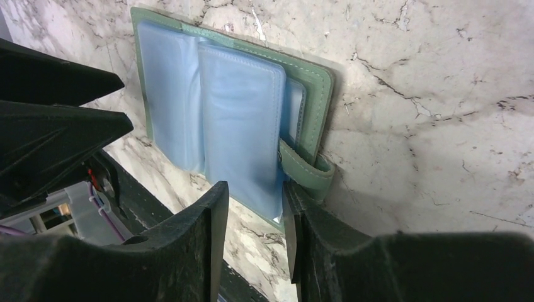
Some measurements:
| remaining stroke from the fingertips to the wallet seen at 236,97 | 3.0 cm |
